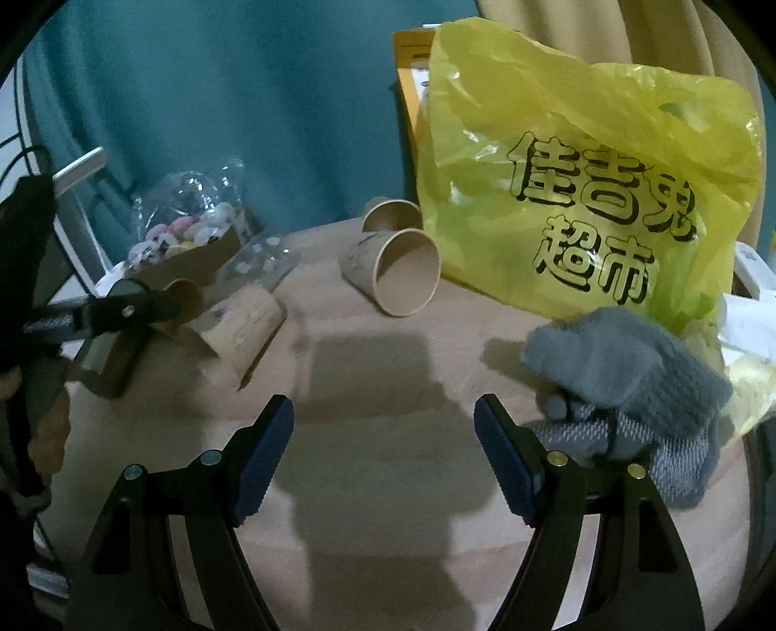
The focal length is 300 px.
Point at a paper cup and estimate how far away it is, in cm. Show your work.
Position in the image: (397, 268)
Endpoints: (363, 237), (432, 295)
Size in the image = sqrt((432 - 363)^2 + (295 - 237)^2) = 90 px
Real size ≈ 8.0 cm
Depth = focal length * real size / size in the image = 300 * 8.0 / 90 = 26.7 cm
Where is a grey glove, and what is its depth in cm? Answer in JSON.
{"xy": [612, 358], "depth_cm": 12.5}
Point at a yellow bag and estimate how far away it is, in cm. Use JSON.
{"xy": [575, 187], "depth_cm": 18.2}
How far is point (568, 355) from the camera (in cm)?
13.6
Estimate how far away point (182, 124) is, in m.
0.322
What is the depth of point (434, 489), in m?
0.150
